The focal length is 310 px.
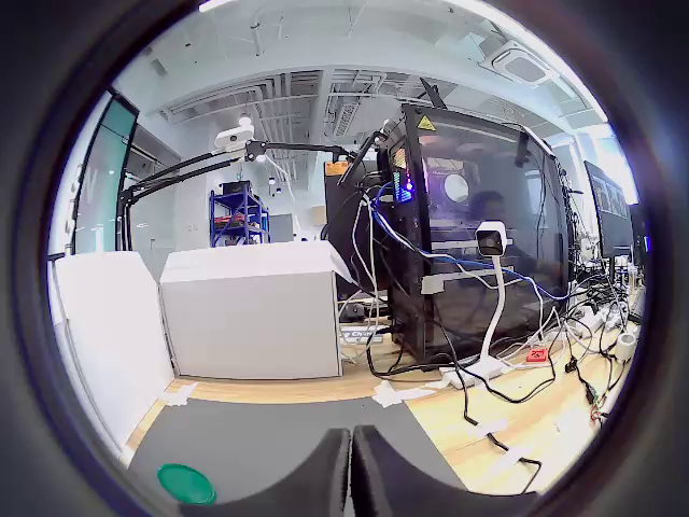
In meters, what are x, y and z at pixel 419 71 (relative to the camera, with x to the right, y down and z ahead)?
(0.841, -2.307, 2.668)

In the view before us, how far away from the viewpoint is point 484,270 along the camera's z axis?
1.664ft

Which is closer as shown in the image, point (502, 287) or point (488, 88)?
point (502, 287)

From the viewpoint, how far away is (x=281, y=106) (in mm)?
4319

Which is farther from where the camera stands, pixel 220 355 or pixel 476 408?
pixel 220 355

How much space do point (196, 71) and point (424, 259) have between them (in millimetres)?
3732

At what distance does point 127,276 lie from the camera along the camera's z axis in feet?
1.146

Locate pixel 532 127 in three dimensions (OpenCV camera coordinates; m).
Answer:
(3.545, -2.687, 3.879)

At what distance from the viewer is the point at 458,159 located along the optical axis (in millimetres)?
493

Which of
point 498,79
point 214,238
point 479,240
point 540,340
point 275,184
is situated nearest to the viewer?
point 479,240

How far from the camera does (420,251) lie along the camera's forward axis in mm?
485

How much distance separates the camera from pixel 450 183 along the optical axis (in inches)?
19.40

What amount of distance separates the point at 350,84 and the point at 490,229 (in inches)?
170.15

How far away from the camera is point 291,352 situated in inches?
20.08

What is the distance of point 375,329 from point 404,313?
19.5cm

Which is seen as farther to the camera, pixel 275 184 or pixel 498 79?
pixel 275 184

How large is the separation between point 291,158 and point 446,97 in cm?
322.7

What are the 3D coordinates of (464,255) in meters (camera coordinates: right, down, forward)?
(0.204, -0.020, 0.502)

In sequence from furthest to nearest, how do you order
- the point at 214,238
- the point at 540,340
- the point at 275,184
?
the point at 275,184, the point at 214,238, the point at 540,340

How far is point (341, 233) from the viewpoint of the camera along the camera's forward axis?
0.694 metres

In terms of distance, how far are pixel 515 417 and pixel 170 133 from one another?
515.1cm

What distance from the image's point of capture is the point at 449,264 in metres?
0.493

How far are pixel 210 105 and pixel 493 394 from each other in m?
5.073
